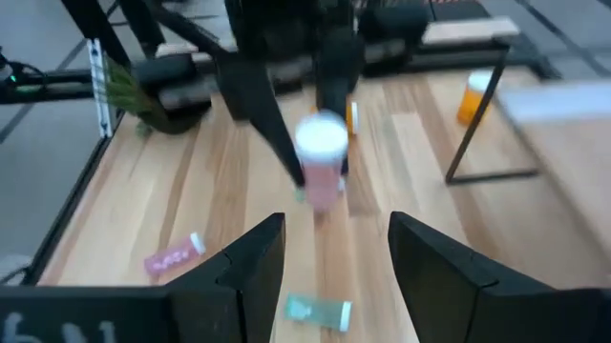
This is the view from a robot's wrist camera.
### To drag the white cap at pixel (321,136) away from the pink bottle at pixel (173,257), should I pull it leftward in the picture?
no

### Trimming a strip off just one side edge, which side, right or left, would you crop to cut out the white cap at pixel (321,136) but keep the pink bottle at pixel (173,257)?
right

### Which of the pink bottle at pixel (173,257) or the white cap at pixel (321,136) leaves more empty space between itself and the top of the image?
the pink bottle

